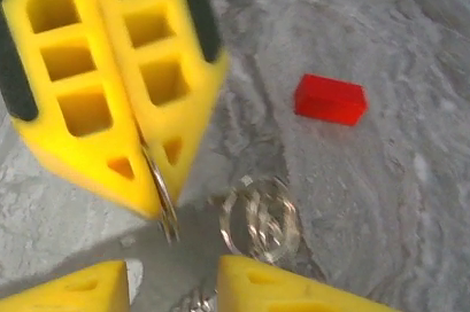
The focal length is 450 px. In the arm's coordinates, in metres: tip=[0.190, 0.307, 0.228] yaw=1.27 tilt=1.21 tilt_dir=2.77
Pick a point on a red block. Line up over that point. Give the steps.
Red block: at (326, 99)
Going straight down, the gripper lands: below the picture
Gap right in the picture ~ 0.179 m
Gap up in the picture ~ 0.253 m
Picture right, in the arm's axes = (cos(yaw), sin(yaw)) = (cos(1.27), sin(1.27)) = (0.296, 0.955)
Picture up, in the arm's axes = (-sin(yaw), cos(yaw)) = (-0.955, 0.296)
Move = gap right * picture right + gap up * picture up = 0.179 * (0.296, 0.955) + 0.253 * (-0.955, 0.296) = (-0.189, 0.246) m
Goal = tip + move = (0.190, 0.307) + (-0.189, 0.246) = (0.001, 0.553) m
Distance to move = sqrt((-0.189)**2 + 0.246**2) = 0.310 m
Already lined up (within 0.02 m)? 0.310 >= 0.02, so no
